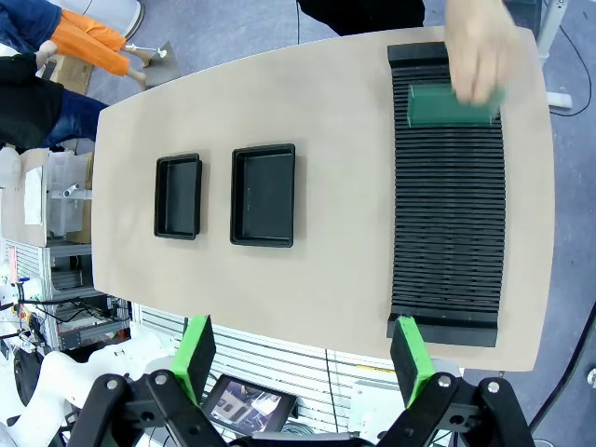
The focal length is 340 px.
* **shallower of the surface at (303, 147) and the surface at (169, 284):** The surface at (303, 147).
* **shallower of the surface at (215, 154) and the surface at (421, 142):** The surface at (421, 142).
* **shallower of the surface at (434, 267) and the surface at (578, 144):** The surface at (434, 267).
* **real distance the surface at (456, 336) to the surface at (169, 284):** 0.650 m.
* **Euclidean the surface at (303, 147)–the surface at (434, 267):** 0.319 m.
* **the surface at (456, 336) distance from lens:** 0.454 m.
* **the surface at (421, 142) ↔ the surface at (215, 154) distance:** 0.433 m.
